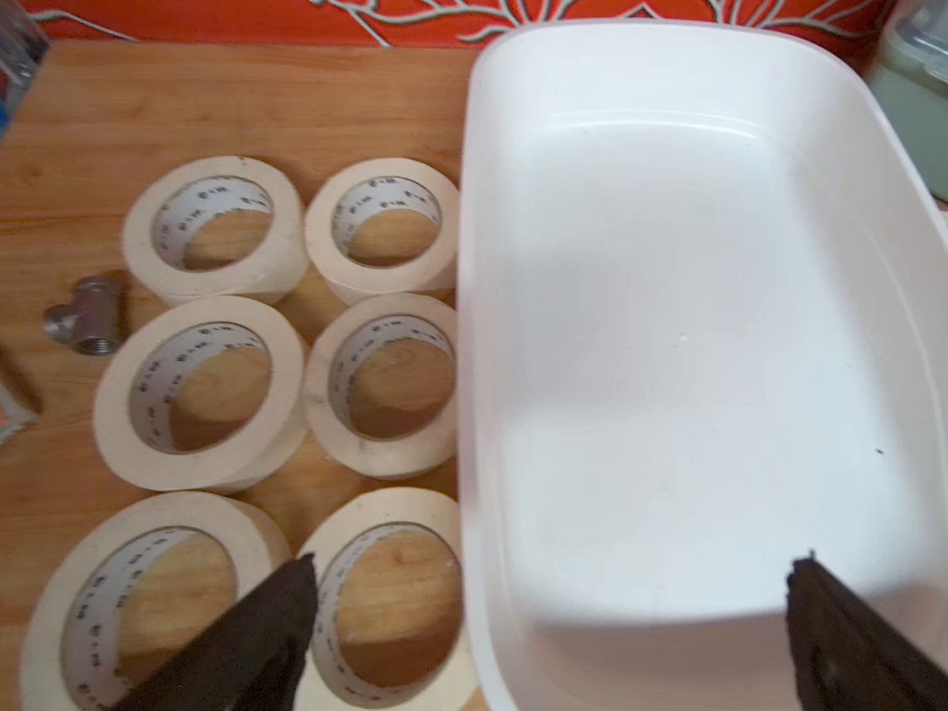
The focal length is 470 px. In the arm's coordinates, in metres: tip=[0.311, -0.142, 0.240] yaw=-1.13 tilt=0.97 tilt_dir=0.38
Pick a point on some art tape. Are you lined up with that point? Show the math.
Art tape: pixel (203, 392)
Spot straight below the gripper: (509, 586)
Gap right in the image: about -0.213 m
Gap up in the image: about 0.109 m
Image right, in the arm's axes = (cos(yaw), sin(yaw)) = (cos(-1.13), sin(-1.13)) = (0.427, -0.904)
Image up, in the arm's axes = (-sin(yaw), cos(yaw)) = (0.904, 0.427)
Move = gap right * image right + gap up * image up = -0.213 * (0.427, -0.904) + 0.109 * (0.904, 0.427) = (0.008, 0.239) m
Goal = tip + move = (0.311, -0.142) + (0.008, 0.239) = (0.319, 0.097) m
Length of the move = sqrt(0.008^2 + 0.239^2) = 0.239 m
Lined up (within 0.02 m)? 0.239 >= 0.02, so no
